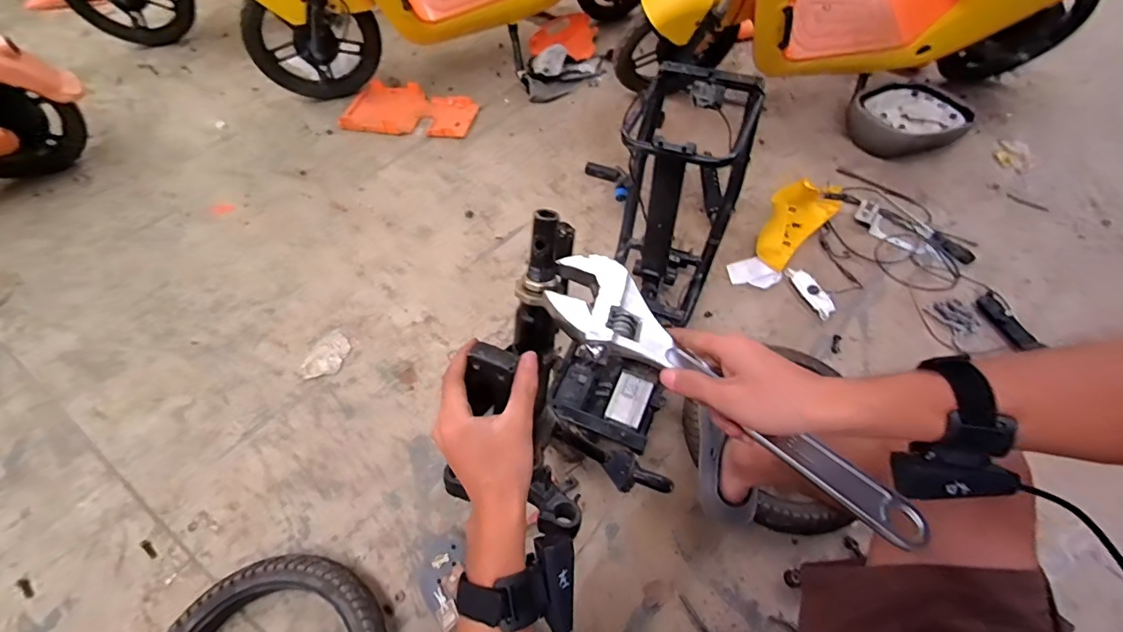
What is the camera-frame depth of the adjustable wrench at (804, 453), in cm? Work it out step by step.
Edges: (557, 260), (909, 550)
Physical span across the line of sight ≈ 38.1 cm
Span in the image = sqrt((909 - 557)^2 + (550 - 260)^2) = 456 px
Focal length ≈ 480 px
Depth = focal length * physical span / span in the image = 480 * 38.1 / 456 = 40.1 cm
